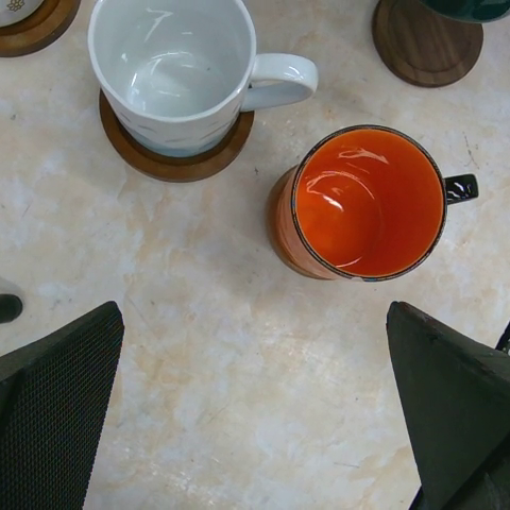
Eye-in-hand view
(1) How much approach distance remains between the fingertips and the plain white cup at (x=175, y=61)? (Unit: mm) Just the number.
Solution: 234
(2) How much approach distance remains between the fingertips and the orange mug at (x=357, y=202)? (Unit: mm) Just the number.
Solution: 167
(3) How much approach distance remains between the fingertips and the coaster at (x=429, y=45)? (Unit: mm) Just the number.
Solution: 274
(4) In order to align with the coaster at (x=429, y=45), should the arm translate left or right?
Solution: right
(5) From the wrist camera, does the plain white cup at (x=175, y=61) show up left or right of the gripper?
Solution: left
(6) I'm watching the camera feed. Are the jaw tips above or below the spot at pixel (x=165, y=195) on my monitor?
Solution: below
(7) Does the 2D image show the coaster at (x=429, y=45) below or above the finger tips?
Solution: above
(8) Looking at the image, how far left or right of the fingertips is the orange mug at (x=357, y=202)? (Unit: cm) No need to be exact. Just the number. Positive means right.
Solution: 8
